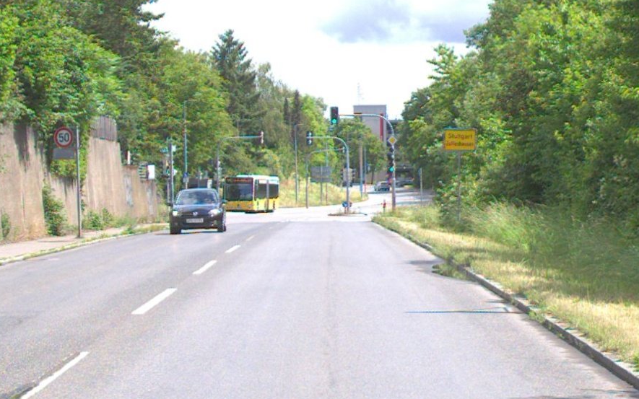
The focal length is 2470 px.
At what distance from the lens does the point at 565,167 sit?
229 ft

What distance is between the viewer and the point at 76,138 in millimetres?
70094

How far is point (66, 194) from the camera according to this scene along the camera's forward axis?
75576 mm

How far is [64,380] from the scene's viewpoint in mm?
18501

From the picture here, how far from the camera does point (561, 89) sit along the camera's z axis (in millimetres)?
68927

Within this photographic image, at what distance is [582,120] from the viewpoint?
65.5 metres

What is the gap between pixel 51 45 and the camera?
6986 cm

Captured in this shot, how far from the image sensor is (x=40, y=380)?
18516 mm
